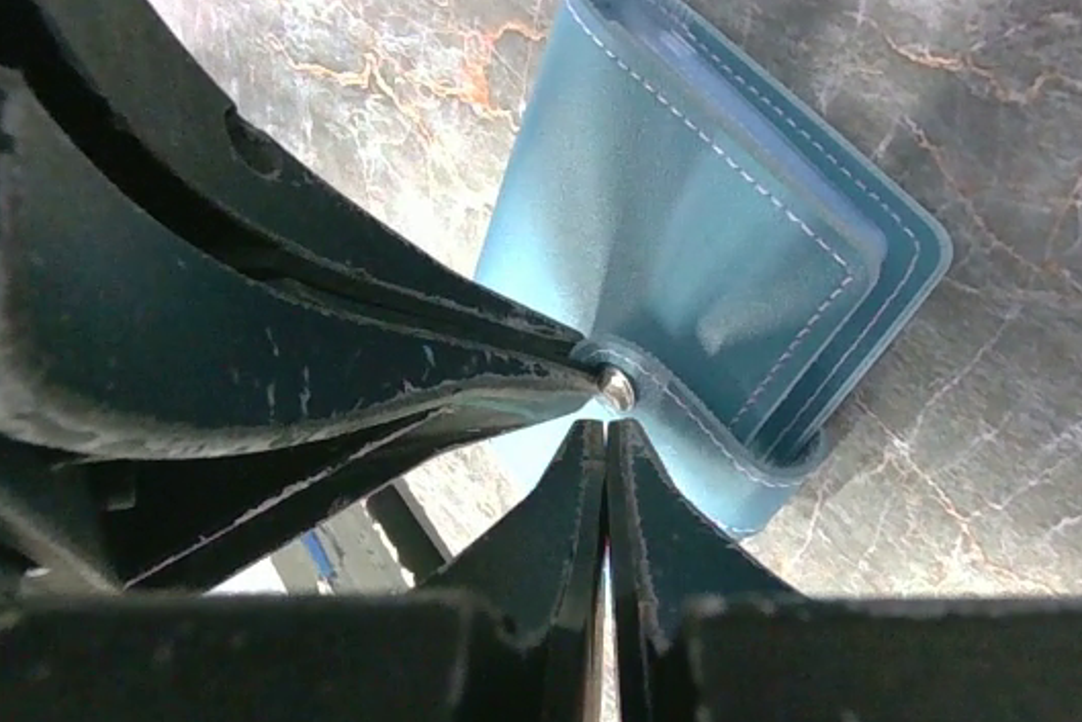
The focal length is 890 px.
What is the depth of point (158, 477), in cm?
11.2
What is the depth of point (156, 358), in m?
0.068
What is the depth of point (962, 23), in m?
0.117
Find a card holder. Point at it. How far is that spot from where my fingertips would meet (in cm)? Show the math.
Where the fingertips would meet: pixel (608, 436), depth ≈ 14.9 cm
Card holder: pixel (700, 230), depth ≈ 13.4 cm
Ahead = object depth - fingertip depth = 13.4 - 14.9 = -1.5 cm
Right of the fingertips ≈ 1.4 cm
Down from the fingertips ≈ -3.3 cm
Distance = sqrt(ahead^2 + right^2 + down^2) = sqrt((-1.5)^2 + 1.4^2 + (-3.3)^2) = 3.9 cm
